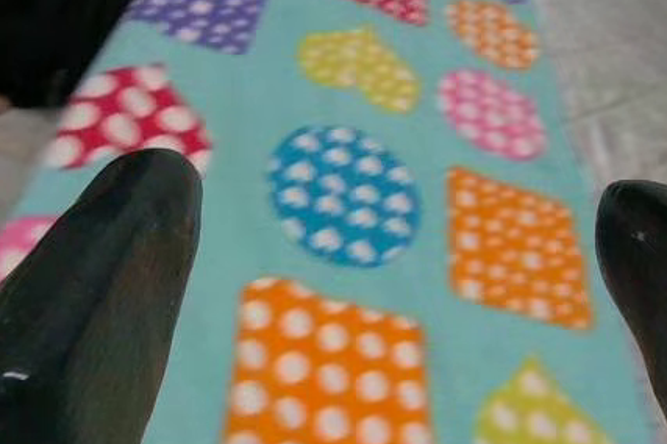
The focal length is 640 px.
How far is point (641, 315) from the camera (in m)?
0.091
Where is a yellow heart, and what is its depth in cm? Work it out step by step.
Location: (358, 60)
Edge pixels: (305, 40), (419, 84)
Size in the image = √((419 - 305)² + (84 - 40)²) = 122 px
Actual size ≈ 12.3 cm
Depth = focal length · actual size / size in the image = 640 · 12.3 / 122 = 64.5 cm
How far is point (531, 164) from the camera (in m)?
0.634
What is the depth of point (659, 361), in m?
0.087
